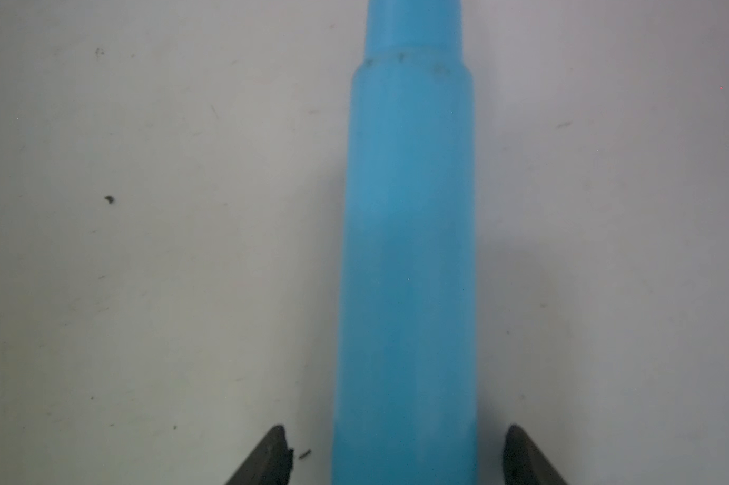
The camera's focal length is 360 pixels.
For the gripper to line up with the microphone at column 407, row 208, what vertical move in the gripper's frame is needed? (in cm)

6.0 centimetres up.

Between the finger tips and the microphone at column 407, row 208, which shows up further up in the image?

The microphone at column 407, row 208.

